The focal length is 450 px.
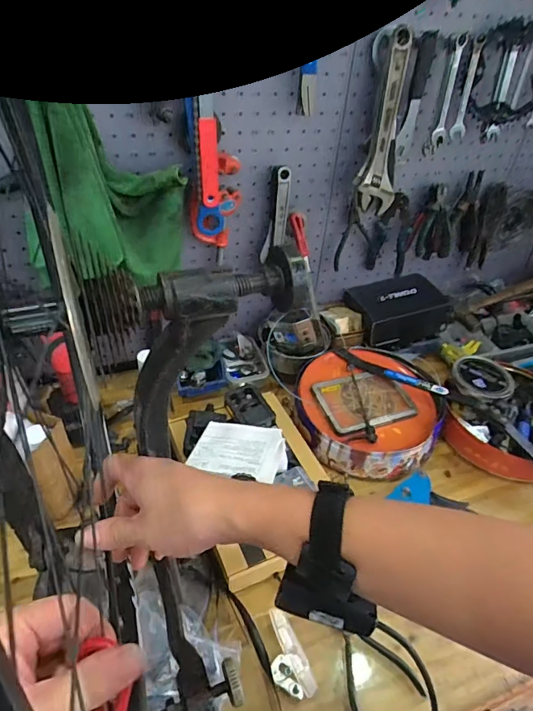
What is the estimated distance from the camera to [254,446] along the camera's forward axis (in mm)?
734

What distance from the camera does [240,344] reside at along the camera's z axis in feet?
3.411

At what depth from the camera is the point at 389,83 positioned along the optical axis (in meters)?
0.752

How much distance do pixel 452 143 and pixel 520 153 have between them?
0.588ft

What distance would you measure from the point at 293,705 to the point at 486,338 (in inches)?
34.28

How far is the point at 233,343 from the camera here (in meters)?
1.056

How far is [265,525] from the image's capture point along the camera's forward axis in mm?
288

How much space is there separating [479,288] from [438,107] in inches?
20.56

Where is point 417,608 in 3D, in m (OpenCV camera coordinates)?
(0.088, 0.146, 0.259)

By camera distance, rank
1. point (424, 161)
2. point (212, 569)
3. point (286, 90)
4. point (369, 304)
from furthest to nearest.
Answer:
point (369, 304) > point (424, 161) > point (286, 90) > point (212, 569)

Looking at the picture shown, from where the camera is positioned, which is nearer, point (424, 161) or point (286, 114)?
point (286, 114)

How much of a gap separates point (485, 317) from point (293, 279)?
0.979 meters

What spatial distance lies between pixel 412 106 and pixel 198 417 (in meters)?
0.685

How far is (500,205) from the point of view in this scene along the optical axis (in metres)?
1.047

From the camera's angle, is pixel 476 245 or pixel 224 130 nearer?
pixel 224 130

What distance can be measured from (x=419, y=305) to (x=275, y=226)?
0.435 meters

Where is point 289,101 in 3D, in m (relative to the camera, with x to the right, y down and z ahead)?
(0.040, -0.436, 0.771)

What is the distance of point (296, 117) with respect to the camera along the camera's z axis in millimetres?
790

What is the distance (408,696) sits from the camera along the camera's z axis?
59.8 cm

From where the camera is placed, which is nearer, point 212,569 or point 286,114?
point 212,569

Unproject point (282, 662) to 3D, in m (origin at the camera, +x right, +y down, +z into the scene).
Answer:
(0.021, 0.413, 0.603)

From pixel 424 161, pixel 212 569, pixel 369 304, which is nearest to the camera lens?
pixel 212 569

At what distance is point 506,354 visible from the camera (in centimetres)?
110.9
